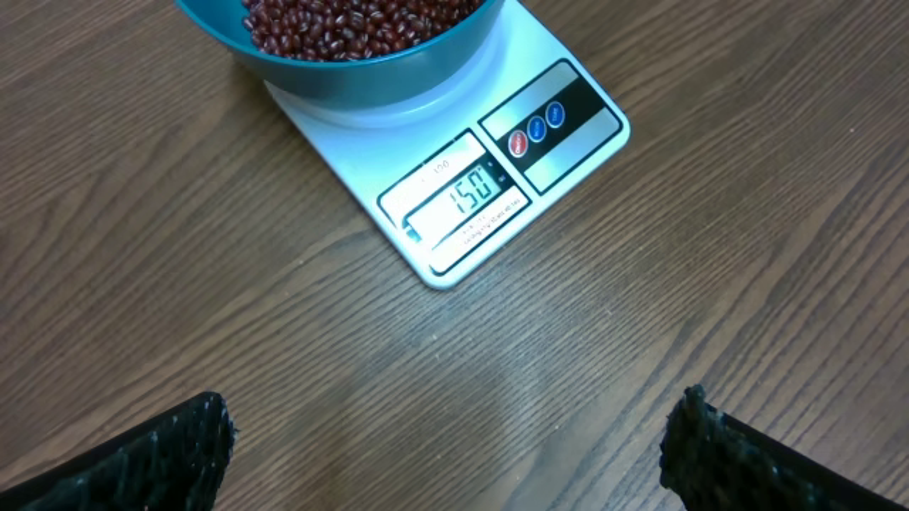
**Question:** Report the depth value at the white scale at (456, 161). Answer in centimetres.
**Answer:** 25.7 cm

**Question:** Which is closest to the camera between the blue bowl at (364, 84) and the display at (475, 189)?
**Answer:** the blue bowl

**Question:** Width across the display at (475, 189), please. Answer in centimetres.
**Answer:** 2.0 cm

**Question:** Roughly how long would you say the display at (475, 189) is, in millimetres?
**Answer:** 52 mm

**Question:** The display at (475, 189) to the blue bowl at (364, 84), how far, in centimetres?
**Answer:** 8.5 cm

